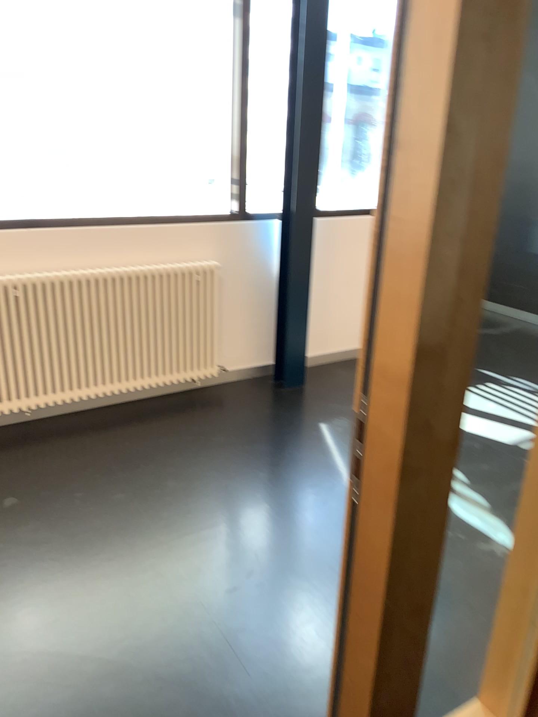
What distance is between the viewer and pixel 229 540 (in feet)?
7.96

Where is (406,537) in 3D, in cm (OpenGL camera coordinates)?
(24, -33, -105)

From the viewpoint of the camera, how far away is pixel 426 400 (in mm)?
941

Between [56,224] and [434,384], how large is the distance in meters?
2.77

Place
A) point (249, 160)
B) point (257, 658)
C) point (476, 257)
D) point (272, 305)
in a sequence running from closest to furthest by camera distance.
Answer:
point (476, 257) → point (257, 658) → point (249, 160) → point (272, 305)

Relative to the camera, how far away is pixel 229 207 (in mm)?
3633

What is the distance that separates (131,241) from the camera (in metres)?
3.43

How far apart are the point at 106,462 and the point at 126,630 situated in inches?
44.3

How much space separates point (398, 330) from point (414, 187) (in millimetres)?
212

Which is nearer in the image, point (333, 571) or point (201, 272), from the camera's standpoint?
point (333, 571)

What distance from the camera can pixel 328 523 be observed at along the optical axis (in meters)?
2.56

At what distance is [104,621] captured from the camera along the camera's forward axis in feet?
6.54

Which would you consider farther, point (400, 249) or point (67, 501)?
point (67, 501)

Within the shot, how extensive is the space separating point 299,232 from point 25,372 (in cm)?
176

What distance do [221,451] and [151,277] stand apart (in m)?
1.10

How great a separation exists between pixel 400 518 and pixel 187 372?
285 cm

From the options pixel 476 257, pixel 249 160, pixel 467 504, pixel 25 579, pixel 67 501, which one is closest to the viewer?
pixel 476 257

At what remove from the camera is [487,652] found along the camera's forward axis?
1.60m

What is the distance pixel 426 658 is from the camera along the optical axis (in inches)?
70.4

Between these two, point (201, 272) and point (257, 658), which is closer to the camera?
point (257, 658)

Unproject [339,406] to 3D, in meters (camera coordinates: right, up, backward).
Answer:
(0.44, -0.34, -3.71)

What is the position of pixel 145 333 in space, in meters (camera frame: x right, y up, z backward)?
(-0.73, 0.10, -3.55)

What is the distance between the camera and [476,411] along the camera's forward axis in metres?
1.55
